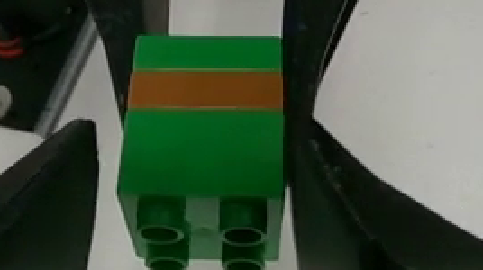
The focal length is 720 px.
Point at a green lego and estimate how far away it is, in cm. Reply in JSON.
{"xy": [200, 170], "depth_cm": 13.8}
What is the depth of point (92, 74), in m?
0.529
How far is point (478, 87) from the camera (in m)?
0.430
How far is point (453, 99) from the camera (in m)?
0.430
